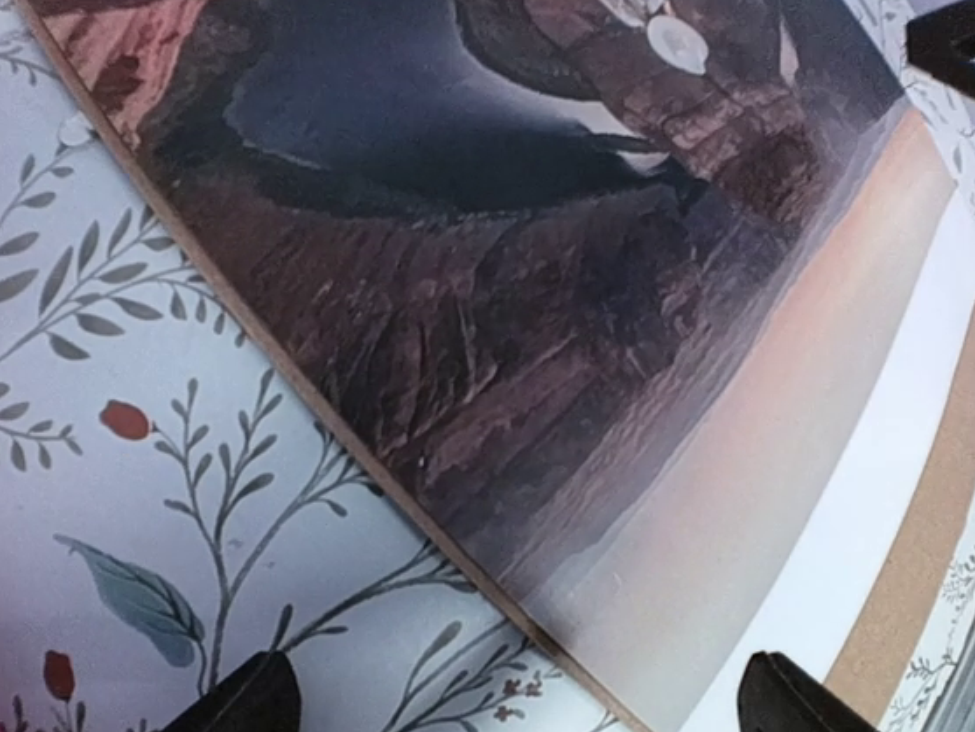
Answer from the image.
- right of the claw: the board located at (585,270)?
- Yes.
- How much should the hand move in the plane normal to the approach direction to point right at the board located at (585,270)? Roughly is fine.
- Right 0.01 metres, up 0.05 metres.
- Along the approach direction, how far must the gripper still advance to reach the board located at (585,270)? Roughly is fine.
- 0.07 metres.
